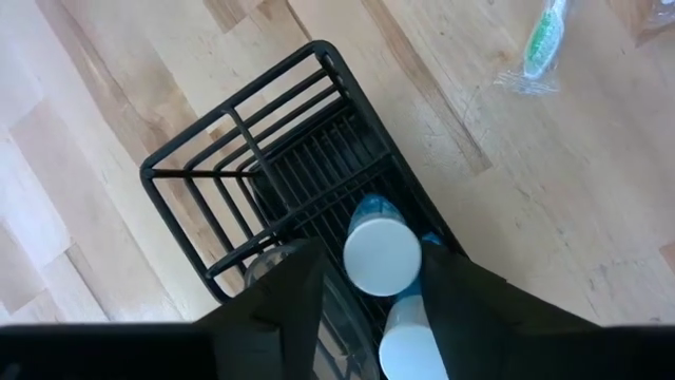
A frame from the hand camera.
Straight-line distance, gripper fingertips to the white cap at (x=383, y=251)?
~14 mm.
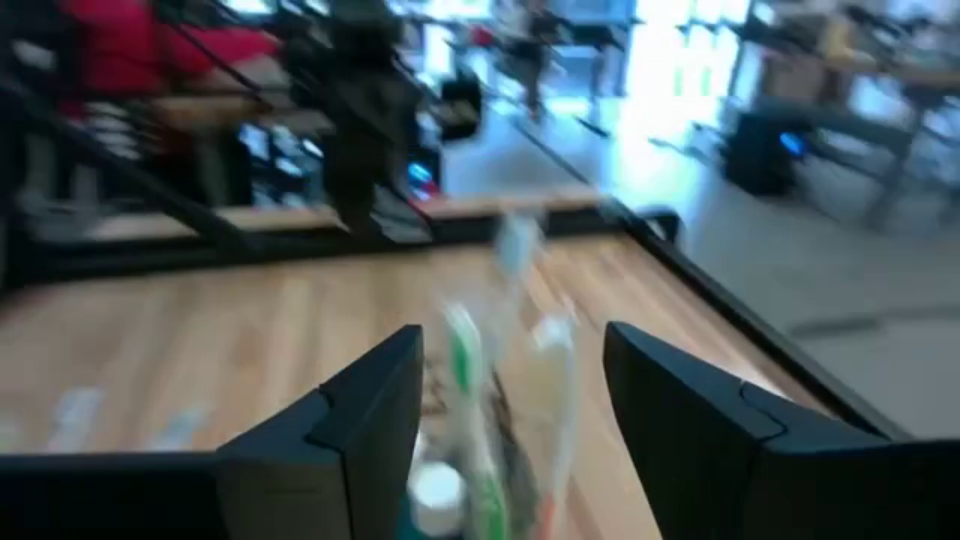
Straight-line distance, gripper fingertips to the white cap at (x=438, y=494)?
~133 mm.
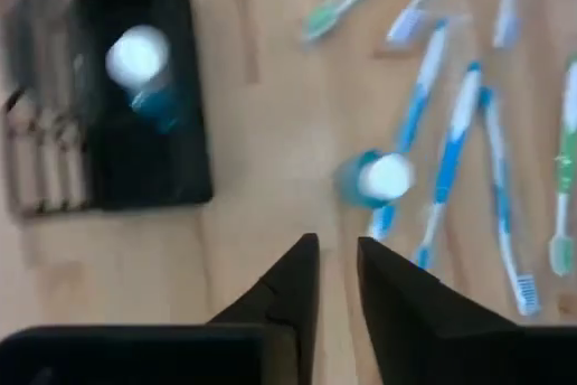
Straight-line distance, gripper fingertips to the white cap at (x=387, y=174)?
~92 mm.
